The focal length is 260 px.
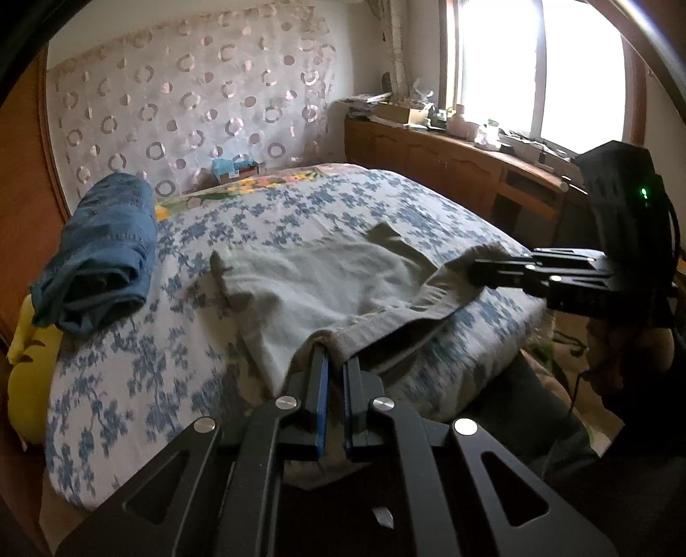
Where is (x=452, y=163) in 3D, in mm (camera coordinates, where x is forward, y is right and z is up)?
(1330, 681, 740)

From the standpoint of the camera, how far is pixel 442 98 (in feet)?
4.744

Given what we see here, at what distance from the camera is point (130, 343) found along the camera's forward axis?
206mm

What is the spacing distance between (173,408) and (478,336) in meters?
0.268

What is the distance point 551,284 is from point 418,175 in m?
1.727

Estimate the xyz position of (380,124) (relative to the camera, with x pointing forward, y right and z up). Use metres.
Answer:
(1.649, 0.324, 1.200)

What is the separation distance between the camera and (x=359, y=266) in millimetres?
277

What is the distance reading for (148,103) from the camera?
3.710 feet

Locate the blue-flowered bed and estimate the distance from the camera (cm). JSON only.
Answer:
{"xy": [128, 385], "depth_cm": 17.1}

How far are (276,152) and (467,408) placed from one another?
2090 mm

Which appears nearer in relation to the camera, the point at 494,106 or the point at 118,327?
the point at 118,327

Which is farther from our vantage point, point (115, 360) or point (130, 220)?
point (130, 220)

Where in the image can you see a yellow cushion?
(30, 372)

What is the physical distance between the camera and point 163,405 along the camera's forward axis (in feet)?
0.536

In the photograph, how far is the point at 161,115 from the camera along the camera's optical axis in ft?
4.070

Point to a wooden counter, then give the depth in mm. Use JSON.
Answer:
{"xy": [450, 171], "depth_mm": 1364}

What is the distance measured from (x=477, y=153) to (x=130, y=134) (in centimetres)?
220.7

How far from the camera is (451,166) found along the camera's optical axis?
1.342 metres

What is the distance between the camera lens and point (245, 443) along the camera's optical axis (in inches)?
2.31
